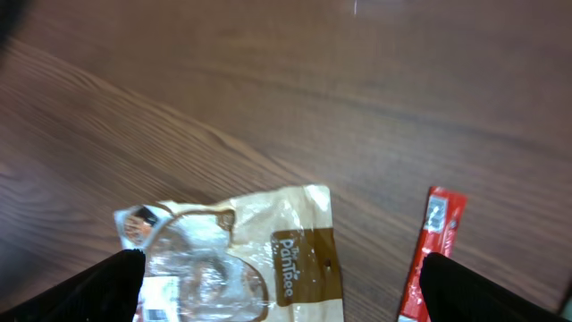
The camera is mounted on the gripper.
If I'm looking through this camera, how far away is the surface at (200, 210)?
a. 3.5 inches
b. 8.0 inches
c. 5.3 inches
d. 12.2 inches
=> d. 12.2 inches
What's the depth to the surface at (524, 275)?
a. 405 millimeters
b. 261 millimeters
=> b. 261 millimeters
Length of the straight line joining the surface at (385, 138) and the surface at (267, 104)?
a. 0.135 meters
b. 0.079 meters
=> a. 0.135 meters
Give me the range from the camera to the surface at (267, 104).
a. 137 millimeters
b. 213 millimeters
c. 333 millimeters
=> c. 333 millimeters
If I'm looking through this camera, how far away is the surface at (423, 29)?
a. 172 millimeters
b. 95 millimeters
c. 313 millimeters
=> c. 313 millimeters
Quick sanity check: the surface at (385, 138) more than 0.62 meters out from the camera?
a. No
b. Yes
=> a. No
